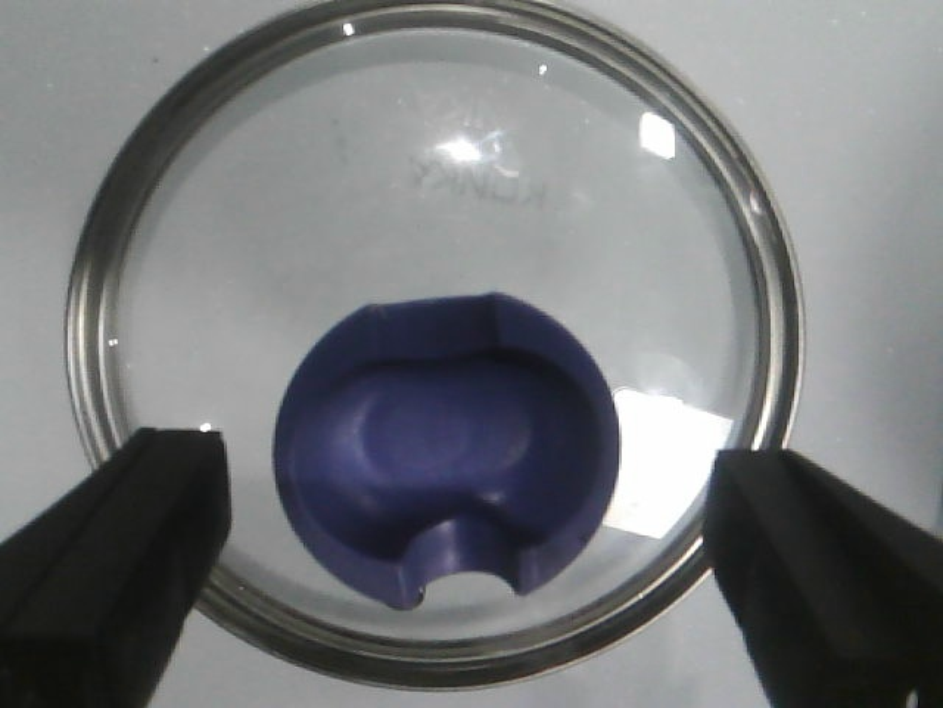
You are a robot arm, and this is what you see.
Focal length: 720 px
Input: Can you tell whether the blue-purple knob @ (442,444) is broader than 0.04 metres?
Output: Yes
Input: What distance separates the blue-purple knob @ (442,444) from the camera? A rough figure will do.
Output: Around 13 centimetres.
